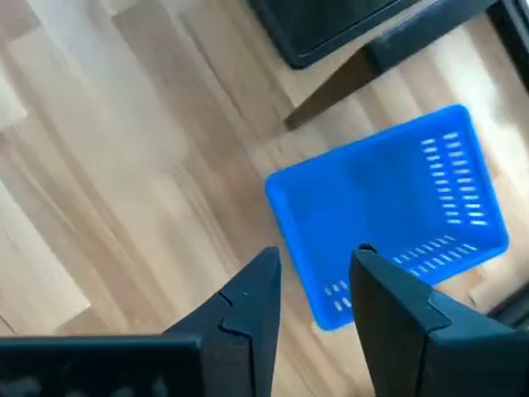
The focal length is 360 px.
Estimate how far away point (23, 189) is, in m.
0.264
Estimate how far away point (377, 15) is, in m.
0.287
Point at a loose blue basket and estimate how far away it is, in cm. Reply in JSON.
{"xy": [392, 210], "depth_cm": 31.4}
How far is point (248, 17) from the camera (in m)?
0.285
